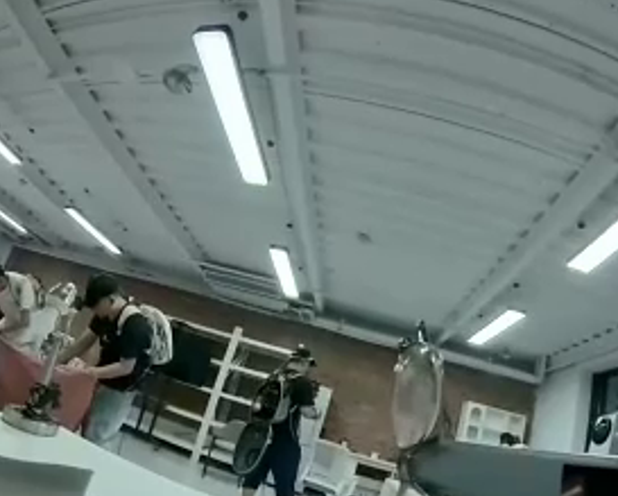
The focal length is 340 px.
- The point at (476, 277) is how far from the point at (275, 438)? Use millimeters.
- approx 2589 millimeters
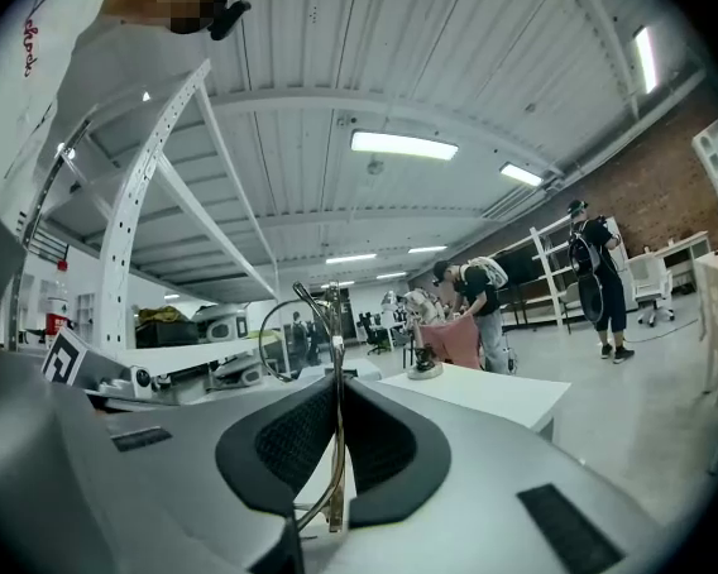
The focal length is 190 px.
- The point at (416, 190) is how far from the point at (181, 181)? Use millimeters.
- approx 3260 millimeters
